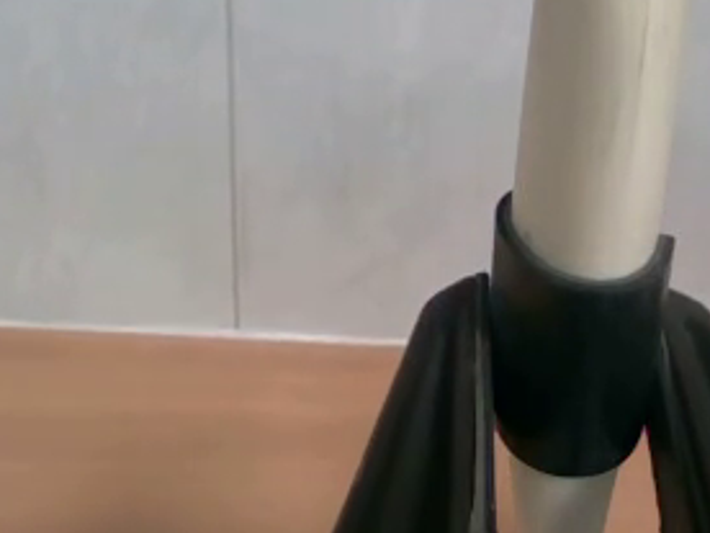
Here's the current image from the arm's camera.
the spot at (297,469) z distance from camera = 22.5 inches
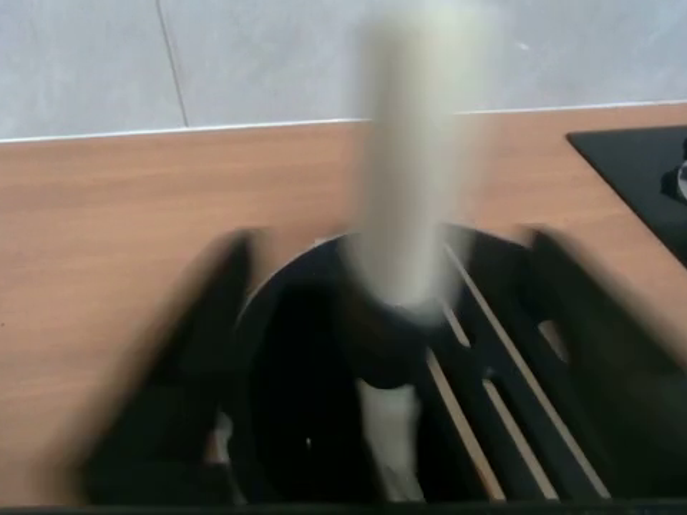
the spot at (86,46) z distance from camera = 20.7 inches
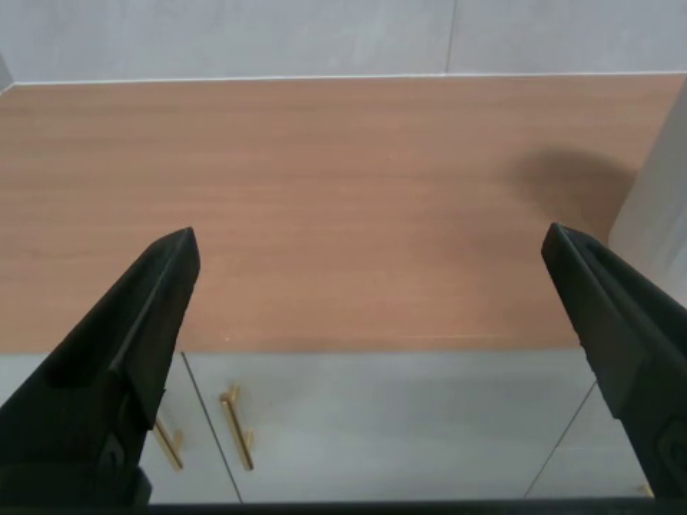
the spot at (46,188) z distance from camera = 21.6 inches
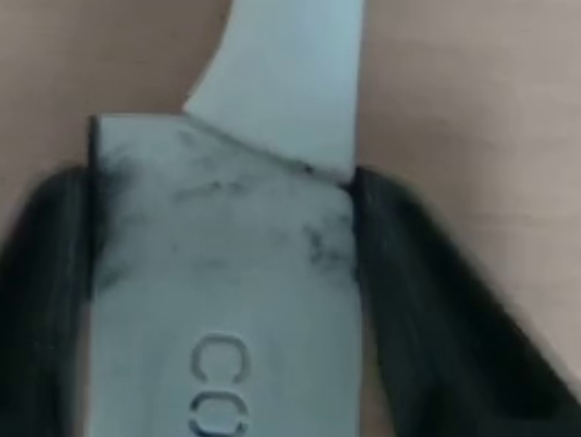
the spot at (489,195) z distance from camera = 6.1 inches
